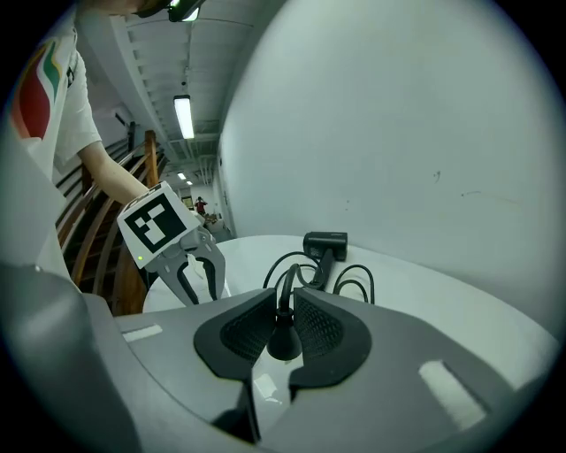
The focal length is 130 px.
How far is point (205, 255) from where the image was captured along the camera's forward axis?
0.618 feet

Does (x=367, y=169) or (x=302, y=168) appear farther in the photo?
(x=302, y=168)

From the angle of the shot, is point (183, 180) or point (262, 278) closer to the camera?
point (262, 278)

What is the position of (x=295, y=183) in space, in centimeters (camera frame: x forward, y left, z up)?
(60.5, -5.1, 19.2)

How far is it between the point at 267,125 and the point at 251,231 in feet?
3.59

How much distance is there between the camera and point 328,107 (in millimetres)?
343

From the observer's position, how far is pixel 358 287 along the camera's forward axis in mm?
233

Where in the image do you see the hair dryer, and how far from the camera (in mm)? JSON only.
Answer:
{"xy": [325, 242], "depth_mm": 336}

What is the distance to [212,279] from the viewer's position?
203 mm

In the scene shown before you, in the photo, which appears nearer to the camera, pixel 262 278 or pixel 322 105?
pixel 262 278

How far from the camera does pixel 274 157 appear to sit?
2.329 ft

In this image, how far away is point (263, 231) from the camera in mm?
1155

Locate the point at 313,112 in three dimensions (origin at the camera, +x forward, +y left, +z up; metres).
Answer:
(0.400, -0.105, 0.412)

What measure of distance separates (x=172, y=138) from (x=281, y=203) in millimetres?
3194

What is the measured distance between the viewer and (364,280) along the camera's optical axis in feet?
0.83

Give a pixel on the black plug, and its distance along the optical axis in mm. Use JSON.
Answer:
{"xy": [284, 337], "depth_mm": 88}

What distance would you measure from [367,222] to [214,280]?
15.99 inches

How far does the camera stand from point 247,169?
3.816 feet

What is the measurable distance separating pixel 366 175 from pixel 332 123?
20.8 cm
